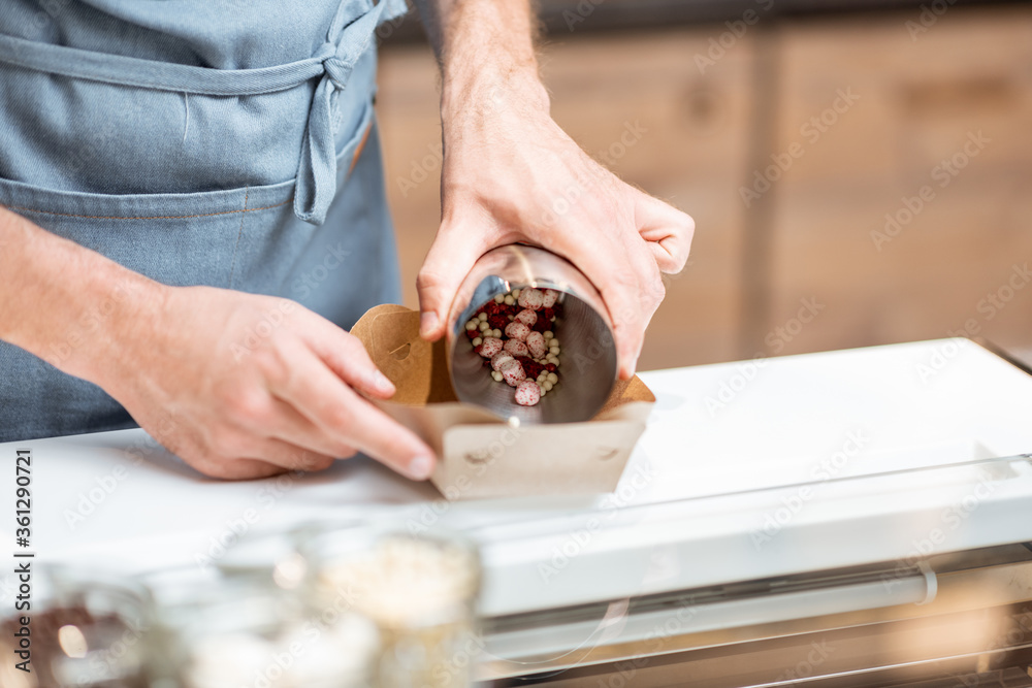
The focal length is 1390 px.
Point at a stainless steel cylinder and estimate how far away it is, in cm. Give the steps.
Position in the image: (569, 329)
Edges: (482, 257), (589, 418)
Size in the image = sqrt((589 - 482)**2 + (418 - 257)**2) = 193 px
Actual size ~ 9.5 cm
Depth = focal length * actual size / size in the image = 1390 * 9.5 / 193 = 68.4 cm
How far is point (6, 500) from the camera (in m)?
0.678
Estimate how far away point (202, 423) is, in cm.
67.4
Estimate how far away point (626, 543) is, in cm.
59.3
